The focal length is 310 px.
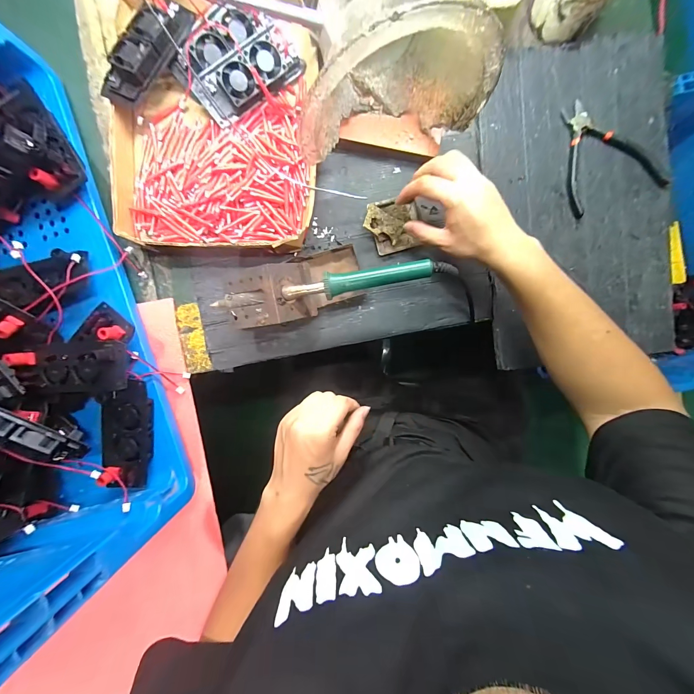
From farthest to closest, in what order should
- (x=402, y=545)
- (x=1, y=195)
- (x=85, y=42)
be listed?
(x=85, y=42), (x=1, y=195), (x=402, y=545)

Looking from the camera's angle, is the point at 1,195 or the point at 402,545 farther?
the point at 1,195

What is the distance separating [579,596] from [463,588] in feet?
0.225

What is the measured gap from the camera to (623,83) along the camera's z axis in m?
0.424

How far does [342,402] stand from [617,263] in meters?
0.444

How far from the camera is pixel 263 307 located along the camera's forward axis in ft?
1.172

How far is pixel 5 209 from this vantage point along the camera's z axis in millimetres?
365

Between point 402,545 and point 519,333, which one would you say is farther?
point 519,333

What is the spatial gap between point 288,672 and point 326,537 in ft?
0.355

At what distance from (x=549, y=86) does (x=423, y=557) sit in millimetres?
606

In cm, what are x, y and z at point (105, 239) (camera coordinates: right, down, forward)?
(-30.9, -13.7, 39.1)

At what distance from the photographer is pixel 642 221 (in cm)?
43.5

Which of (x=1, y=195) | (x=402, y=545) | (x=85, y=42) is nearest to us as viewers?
(x=402, y=545)

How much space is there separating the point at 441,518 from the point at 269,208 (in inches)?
15.92

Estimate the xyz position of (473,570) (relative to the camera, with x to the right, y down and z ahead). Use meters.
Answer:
(0.090, 0.159, 0.217)

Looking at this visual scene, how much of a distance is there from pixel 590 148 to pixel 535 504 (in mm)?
483

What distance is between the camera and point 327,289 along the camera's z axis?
35.0cm

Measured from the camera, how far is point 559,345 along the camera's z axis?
0.340m

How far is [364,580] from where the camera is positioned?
23.5cm

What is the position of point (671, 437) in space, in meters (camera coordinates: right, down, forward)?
(0.289, 0.081, 0.272)

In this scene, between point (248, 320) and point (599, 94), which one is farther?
point (599, 94)

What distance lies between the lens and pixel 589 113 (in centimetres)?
42.5

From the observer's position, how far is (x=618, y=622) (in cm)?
17.6
